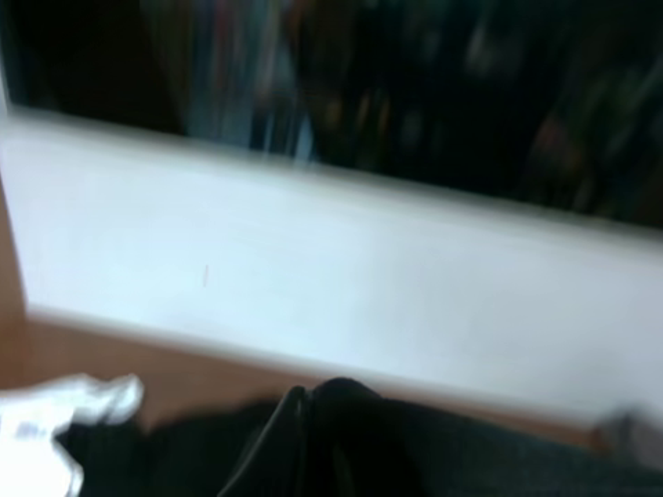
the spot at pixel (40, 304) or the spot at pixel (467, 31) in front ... the spot at pixel (467, 31)
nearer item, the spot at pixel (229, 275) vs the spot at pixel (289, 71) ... the spot at pixel (289, 71)
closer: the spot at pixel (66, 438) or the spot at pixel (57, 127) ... the spot at pixel (66, 438)
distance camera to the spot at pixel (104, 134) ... 69.7 centimeters
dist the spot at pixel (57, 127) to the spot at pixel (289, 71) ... 37.8 centimeters
